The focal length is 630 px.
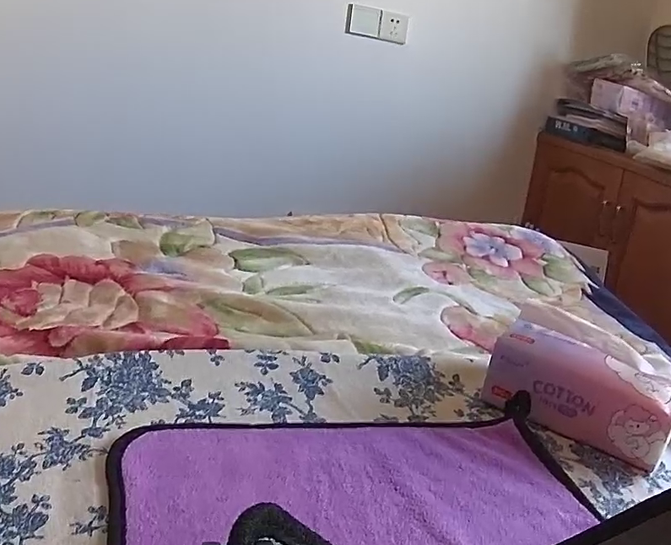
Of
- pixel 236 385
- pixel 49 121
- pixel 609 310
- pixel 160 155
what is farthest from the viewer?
pixel 160 155

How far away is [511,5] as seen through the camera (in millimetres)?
1722

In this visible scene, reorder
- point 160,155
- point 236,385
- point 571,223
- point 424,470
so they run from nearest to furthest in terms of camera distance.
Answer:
point 424,470, point 236,385, point 160,155, point 571,223

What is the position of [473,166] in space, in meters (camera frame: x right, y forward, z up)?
(0.417, 1.853, 0.328)

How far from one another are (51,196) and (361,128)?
0.83 metres

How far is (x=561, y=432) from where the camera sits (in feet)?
1.48

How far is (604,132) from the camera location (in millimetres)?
1656

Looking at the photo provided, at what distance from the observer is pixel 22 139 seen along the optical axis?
1.39 meters

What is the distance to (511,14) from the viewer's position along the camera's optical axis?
5.691 feet

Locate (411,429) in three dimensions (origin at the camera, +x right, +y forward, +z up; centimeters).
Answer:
(5.2, 41.4, -10.4)

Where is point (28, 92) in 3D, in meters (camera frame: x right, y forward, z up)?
(-0.716, 1.364, 0.474)

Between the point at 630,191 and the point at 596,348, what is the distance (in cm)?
126.1

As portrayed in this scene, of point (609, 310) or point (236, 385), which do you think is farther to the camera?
point (609, 310)

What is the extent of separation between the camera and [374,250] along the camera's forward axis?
33.86 inches

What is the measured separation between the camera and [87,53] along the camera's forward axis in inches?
54.65

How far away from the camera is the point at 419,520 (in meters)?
0.32

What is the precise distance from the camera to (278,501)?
1.025 feet

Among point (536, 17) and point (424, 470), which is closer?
point (424, 470)

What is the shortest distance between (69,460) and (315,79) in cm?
143.6

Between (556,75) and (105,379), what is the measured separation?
1816 mm

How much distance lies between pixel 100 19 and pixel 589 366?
1.37 metres

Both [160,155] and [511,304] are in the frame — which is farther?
[160,155]

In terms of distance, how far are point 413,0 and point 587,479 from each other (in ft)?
5.00
